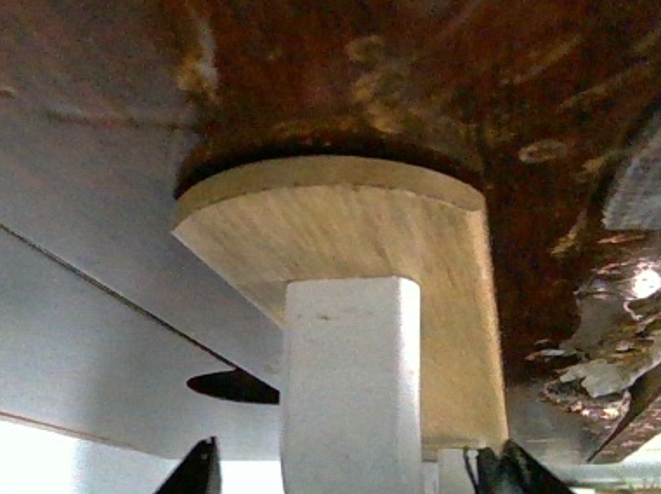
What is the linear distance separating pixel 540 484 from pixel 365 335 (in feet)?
0.127

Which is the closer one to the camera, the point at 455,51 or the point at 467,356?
the point at 455,51

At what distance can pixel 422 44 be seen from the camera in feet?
0.139

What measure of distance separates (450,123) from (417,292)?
2.4 cm

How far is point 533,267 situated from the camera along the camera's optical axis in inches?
2.97

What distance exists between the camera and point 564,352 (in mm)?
109

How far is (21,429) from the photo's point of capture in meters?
0.241

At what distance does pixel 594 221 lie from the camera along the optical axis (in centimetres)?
6.4

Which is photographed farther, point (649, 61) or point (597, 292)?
point (597, 292)

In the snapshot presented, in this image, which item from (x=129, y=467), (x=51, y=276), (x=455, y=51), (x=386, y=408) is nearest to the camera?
(x=455, y=51)

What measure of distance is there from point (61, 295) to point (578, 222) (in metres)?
0.067

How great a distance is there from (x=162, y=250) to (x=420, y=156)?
34 millimetres

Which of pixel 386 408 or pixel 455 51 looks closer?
pixel 455 51

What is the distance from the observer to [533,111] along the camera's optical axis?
4.8 centimetres

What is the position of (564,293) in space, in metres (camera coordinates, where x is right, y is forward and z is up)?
(0.028, 0.084, -0.006)

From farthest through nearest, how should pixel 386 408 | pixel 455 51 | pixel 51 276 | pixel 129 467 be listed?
pixel 129 467 → pixel 51 276 → pixel 386 408 → pixel 455 51

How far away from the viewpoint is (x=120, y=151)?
0.185 feet

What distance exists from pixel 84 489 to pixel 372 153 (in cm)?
26.5

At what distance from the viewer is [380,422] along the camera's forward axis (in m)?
0.065

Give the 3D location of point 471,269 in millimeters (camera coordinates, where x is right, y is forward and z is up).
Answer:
(13, 67, -2)

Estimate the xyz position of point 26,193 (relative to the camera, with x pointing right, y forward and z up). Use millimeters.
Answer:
(-29, 64, 5)

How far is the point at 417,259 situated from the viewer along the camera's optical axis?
6.4 centimetres
